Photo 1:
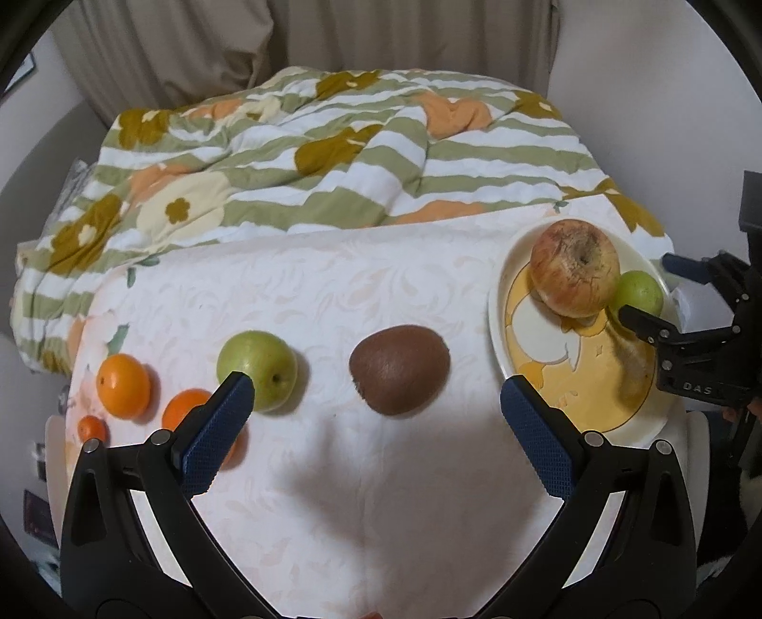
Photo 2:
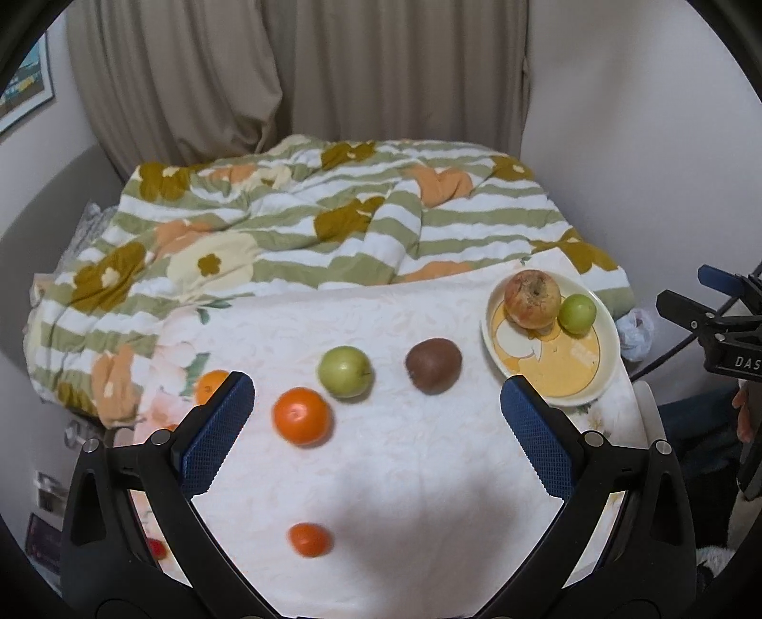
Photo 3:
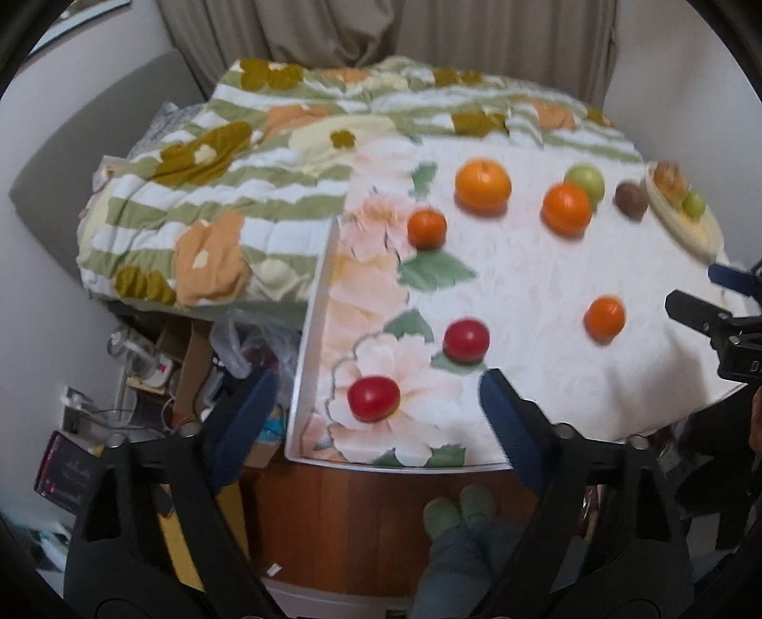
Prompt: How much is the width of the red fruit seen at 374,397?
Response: Approximately 0.035 m.

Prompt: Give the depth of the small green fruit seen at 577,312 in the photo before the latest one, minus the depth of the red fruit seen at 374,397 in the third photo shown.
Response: 0.125 m.

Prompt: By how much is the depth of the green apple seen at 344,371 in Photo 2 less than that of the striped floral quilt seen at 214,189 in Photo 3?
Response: 0.370 m.

